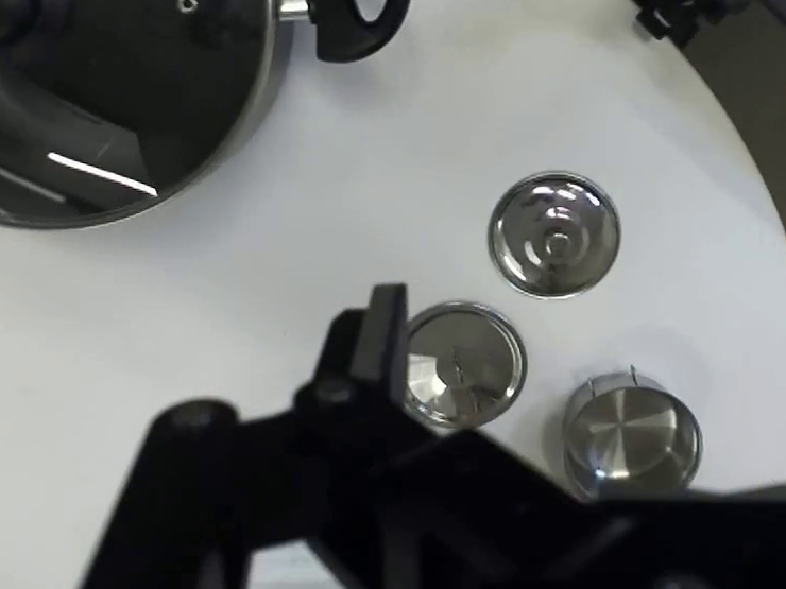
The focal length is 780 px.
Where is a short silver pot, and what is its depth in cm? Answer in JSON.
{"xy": [632, 437], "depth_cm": 55.2}
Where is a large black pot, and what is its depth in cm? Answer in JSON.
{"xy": [35, 35], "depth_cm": 39.6}
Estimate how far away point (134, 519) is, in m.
0.089
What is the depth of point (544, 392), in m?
0.582
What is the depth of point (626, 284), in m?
0.564
